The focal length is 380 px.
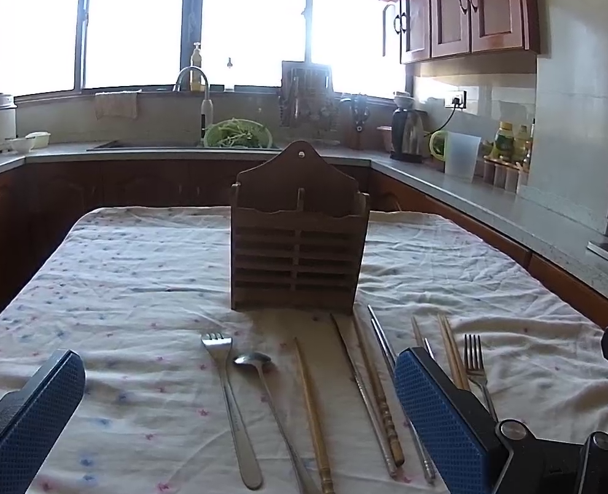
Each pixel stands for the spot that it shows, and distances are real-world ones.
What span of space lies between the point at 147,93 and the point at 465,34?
4.940 feet

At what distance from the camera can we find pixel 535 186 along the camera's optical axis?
3.278 feet

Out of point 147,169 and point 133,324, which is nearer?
point 133,324

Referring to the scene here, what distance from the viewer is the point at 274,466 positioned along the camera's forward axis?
0.225 m

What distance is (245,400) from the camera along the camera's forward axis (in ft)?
0.929

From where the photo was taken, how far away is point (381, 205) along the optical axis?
1.405 m

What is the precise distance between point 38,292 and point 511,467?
0.487 meters

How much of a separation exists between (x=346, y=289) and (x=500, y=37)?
3.599ft

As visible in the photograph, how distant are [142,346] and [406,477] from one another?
10.06 inches

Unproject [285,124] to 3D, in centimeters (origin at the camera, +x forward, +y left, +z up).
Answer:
(173.7, 7.4, 57.9)

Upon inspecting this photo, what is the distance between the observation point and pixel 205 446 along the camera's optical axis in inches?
9.10

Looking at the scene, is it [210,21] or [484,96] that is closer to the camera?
[484,96]

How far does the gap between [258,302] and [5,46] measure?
2412 mm

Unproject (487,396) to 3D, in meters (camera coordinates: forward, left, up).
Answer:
(0.303, -0.176, -0.135)

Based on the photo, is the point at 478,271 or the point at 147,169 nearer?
the point at 478,271

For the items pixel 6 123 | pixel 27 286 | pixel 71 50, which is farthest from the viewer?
pixel 71 50

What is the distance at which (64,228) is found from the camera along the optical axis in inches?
52.19

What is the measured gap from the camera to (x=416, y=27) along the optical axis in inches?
59.45

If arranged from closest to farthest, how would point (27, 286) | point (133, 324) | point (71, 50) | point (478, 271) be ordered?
point (133, 324) → point (27, 286) → point (478, 271) → point (71, 50)

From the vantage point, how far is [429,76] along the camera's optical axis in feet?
6.397

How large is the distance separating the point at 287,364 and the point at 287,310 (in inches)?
3.81

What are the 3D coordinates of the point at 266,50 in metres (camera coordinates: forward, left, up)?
(1.922, 0.176, 1.102)

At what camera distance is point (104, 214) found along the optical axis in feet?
2.155
